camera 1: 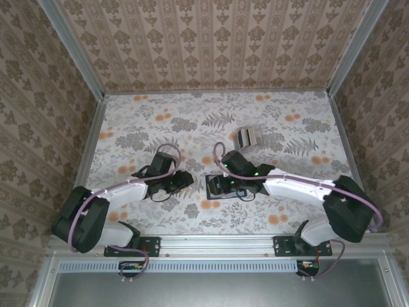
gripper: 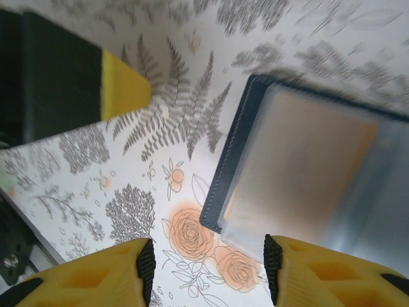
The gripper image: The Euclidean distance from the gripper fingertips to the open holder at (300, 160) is 7.7 centimetres.
